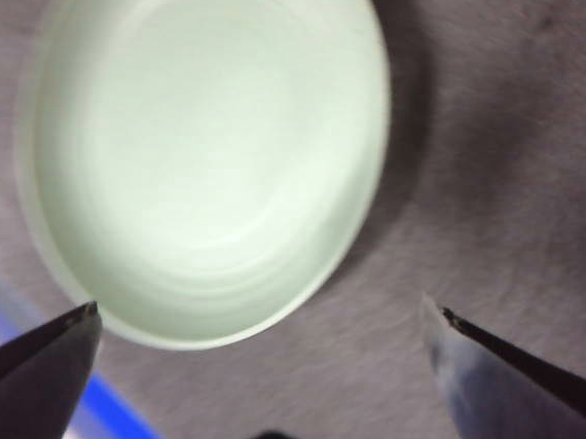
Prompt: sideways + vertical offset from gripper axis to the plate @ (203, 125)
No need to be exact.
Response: left 3 centimetres and up 4 centimetres

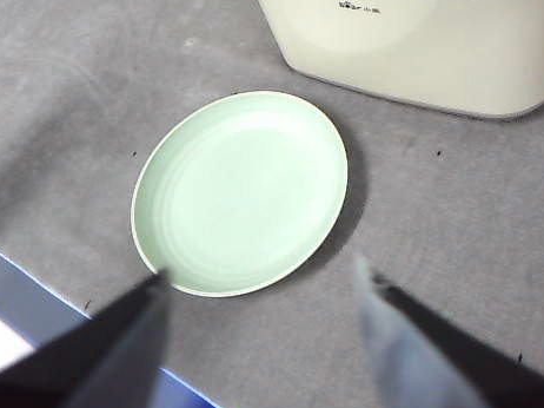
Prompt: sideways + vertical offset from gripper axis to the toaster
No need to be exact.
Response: right 11 centimetres and up 5 centimetres

